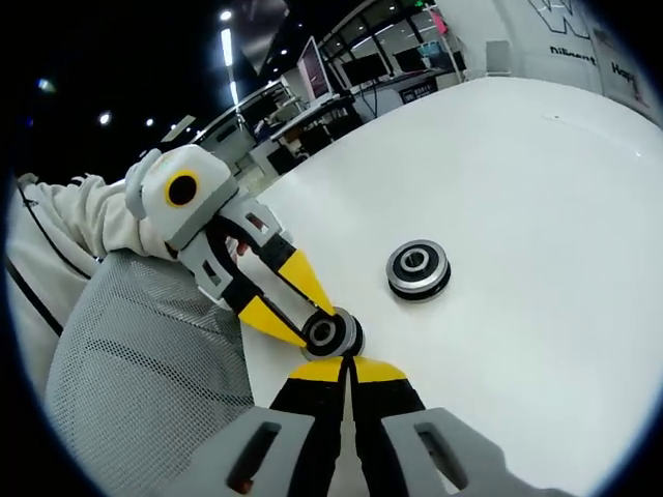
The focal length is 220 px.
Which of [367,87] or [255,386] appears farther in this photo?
[367,87]

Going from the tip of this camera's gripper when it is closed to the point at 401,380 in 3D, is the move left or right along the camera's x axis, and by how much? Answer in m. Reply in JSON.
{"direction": "right", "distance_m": 0.021}

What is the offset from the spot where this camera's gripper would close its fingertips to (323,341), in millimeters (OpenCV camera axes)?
(-15, -8, 4)

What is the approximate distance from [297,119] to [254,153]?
10.601 ft

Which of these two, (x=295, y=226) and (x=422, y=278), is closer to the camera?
(x=422, y=278)

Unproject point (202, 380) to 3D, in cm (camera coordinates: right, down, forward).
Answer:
(-16.0, 14.6, 18.5)

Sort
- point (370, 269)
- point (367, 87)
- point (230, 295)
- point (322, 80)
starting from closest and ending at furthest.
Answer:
1. point (230, 295)
2. point (370, 269)
3. point (322, 80)
4. point (367, 87)

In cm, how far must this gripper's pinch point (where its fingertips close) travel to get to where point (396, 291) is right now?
5.2

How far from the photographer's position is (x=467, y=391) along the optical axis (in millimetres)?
84

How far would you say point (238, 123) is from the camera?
397.5 centimetres

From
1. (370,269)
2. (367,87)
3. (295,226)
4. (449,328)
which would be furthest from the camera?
(367,87)

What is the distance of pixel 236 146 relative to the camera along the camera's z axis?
4106 millimetres

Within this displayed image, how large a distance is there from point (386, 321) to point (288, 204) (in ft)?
0.975

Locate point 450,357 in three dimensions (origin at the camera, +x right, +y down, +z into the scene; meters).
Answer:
(0.061, 0.058, 0.103)

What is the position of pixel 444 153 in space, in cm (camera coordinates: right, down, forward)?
(14.0, -13.6, 25.0)

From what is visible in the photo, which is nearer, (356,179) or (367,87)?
(356,179)

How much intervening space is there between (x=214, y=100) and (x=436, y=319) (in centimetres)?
535.5

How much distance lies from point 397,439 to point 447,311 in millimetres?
96

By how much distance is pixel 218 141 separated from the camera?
402.6 cm

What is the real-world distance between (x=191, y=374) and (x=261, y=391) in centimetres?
11.7

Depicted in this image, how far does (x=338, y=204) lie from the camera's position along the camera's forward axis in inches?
11.16

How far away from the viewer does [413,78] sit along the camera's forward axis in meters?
1.502

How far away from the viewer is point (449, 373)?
9.7cm

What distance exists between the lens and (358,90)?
6.787ft

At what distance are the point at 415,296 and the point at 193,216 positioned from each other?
0.164 m

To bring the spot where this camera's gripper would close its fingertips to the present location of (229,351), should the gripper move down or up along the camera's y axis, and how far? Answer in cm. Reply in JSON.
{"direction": "down", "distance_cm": 7.5}

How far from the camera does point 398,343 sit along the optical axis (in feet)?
0.411
